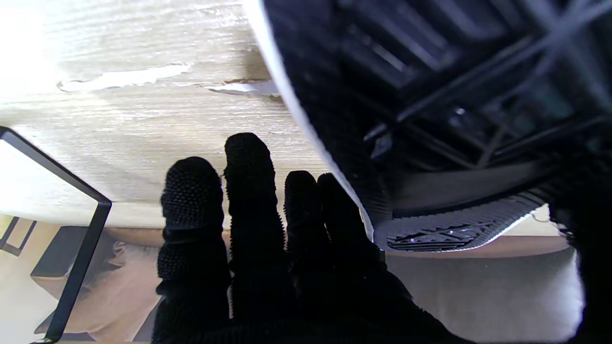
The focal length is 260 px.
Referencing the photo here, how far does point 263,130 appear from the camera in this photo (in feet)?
0.481

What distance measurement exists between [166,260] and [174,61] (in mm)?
75

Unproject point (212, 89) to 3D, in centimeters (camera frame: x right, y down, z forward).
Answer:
(-4.5, -3.6, 11.6)

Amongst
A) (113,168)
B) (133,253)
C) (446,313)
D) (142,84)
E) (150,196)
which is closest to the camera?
(142,84)

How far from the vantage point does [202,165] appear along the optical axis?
0.298ft

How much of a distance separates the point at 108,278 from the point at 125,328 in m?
0.109

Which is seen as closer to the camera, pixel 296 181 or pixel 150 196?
pixel 296 181

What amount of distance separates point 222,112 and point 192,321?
0.302 feet

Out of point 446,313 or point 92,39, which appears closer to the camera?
point 92,39

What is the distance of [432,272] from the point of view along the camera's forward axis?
40.1 cm

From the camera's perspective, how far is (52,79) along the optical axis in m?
0.117

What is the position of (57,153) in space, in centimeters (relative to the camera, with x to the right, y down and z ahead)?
(-19.2, -1.2, 19.4)

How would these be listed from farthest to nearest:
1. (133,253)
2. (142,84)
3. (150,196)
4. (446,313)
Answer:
1. (133,253)
2. (446,313)
3. (150,196)
4. (142,84)

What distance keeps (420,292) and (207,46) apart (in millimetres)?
427

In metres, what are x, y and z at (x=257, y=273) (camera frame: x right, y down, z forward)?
(-0.018, 0.034, 0.085)

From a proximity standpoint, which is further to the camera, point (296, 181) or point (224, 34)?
point (296, 181)

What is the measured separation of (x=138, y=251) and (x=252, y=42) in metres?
0.572

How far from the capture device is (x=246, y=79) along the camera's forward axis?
0.358 ft

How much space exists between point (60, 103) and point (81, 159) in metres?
0.086

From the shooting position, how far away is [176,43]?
94 mm

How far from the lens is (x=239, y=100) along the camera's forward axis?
12.2 centimetres

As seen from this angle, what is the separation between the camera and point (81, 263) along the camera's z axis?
1.043 feet

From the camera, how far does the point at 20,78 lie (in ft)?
0.387
